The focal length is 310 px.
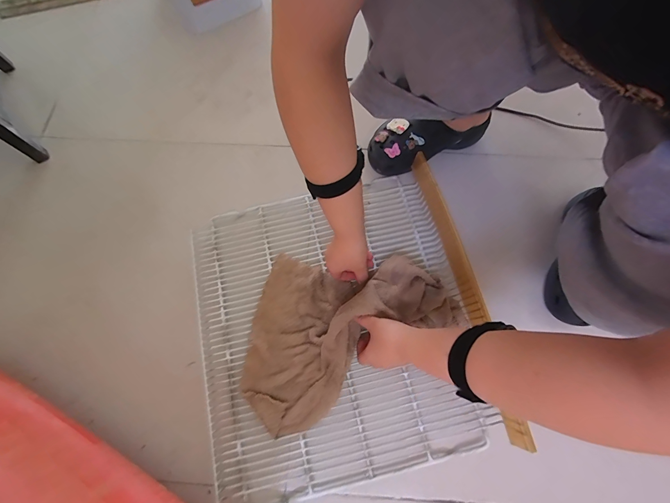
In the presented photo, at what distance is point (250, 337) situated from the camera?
0.504 m

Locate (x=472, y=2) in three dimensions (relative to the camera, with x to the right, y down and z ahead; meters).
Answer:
(0.096, -0.173, 0.215)

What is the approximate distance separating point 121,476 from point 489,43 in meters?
0.604

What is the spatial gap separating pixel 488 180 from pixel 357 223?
374mm

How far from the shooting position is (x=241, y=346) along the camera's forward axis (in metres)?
0.507

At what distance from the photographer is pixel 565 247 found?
364 mm

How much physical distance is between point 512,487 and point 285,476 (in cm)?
33.3

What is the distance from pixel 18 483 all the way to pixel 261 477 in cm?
26.9

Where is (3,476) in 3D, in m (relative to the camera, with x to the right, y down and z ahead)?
(-0.322, 0.218, 0.300)

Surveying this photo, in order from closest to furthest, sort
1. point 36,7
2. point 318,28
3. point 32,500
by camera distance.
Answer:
point 318,28 < point 32,500 < point 36,7

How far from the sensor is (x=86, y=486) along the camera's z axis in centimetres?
34.4

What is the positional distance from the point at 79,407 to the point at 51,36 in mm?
899

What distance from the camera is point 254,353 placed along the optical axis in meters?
0.490

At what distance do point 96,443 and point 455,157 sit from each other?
748 millimetres

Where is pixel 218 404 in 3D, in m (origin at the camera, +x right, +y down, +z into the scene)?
(-0.178, 0.233, 0.473)

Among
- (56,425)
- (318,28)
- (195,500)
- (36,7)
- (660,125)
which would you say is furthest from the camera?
(36,7)

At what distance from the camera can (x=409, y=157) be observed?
58.7 cm

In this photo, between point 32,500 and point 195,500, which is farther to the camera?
point 195,500

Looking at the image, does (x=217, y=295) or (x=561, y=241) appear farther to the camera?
(x=217, y=295)

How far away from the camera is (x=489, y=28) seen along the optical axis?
0.743 ft

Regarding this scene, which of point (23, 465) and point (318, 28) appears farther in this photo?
point (23, 465)

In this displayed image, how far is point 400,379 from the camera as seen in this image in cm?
48.6

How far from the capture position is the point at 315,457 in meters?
0.456
